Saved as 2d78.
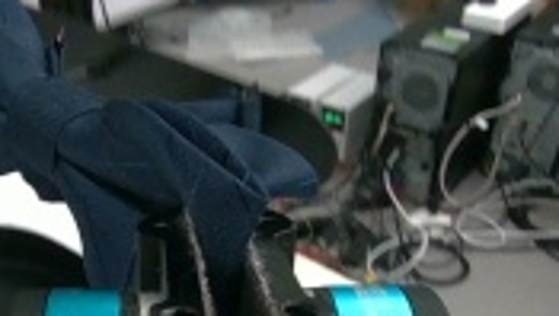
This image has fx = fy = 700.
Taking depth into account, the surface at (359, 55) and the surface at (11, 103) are 7.2 ft apart.
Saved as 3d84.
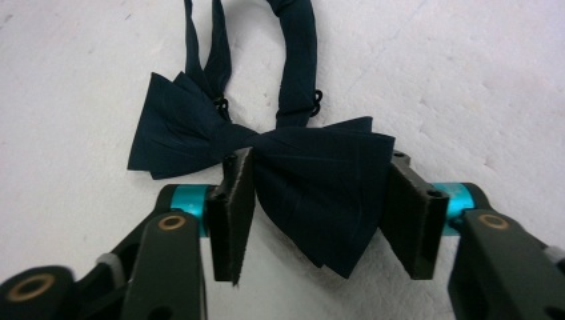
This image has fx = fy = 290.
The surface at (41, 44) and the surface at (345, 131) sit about 0.8 ft from each other.
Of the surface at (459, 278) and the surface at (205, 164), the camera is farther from the surface at (205, 164).
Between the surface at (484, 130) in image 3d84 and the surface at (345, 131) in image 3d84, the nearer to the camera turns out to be the surface at (345, 131) in image 3d84.
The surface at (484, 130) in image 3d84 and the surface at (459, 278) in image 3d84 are 0.2 ft apart.
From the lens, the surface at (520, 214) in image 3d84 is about 0.3 ft away.
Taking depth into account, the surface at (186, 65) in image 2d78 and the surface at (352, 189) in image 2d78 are 4.9 ft apart.
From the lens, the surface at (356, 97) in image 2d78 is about 5.7 ft away.
